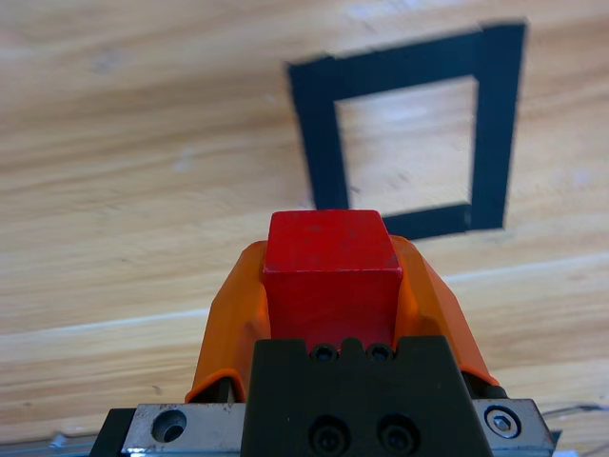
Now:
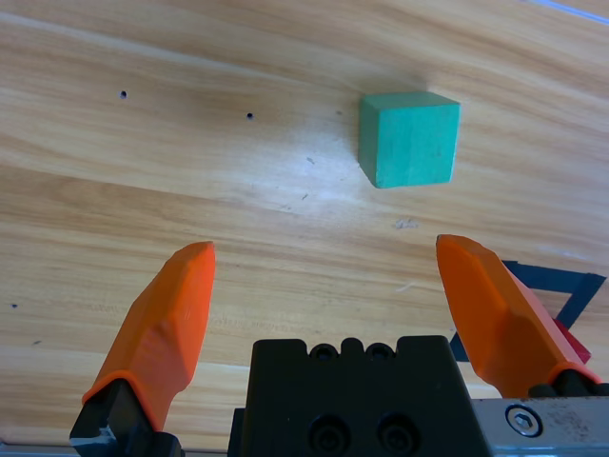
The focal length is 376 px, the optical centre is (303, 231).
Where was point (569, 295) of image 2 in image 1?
[475, 84]
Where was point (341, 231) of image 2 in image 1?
[37, 108]
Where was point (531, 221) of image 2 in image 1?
out of view
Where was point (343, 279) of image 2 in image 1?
[96, 176]
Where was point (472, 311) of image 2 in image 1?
on the gripper
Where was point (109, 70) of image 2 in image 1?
out of view
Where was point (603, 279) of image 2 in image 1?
[521, 29]
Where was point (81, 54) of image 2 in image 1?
out of view
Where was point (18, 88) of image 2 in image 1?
out of view
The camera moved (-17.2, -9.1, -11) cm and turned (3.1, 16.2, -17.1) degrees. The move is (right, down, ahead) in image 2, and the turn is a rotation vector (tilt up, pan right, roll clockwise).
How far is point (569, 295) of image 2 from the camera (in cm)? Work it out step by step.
Same point in image 1: (475, 84)
Lens distortion: small
Without the rotation = (475, 84) rotated by (-3.1, -16.2, 17.1) degrees = (386, 155)
Disparity in x = 386 - 569 = -183 px
Pixels from centre = 386 - 303 = 83 px
Depth = (focal length * move right - pixels from centre * move ahead) / disparity = (376 * (-17.2) - 83 * (-11)) / (-183) = (-6467.2 - (-913)) / (-183) = -5554.2 / (-183) = 30.4 cm
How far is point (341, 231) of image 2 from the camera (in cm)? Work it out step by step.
Same point in image 1: (37, 108)
Lens distortion: small
Without the rotation = (37, 108) rotated by (-3.1, -16.2, 17.1) degrees = (-91, -9)
Disparity in x = -91 - 341 = -432 px
Pixels from centre = -91 - 303 = -394 px
Depth = (focal length * move right - pixels from centre * move ahead) / disparity = (376 * (-17.2) - (-394) * (-11)) / (-432) = (-6467.2 - 4334) / (-432) = -10801.2 / (-432) = 25.0 cm
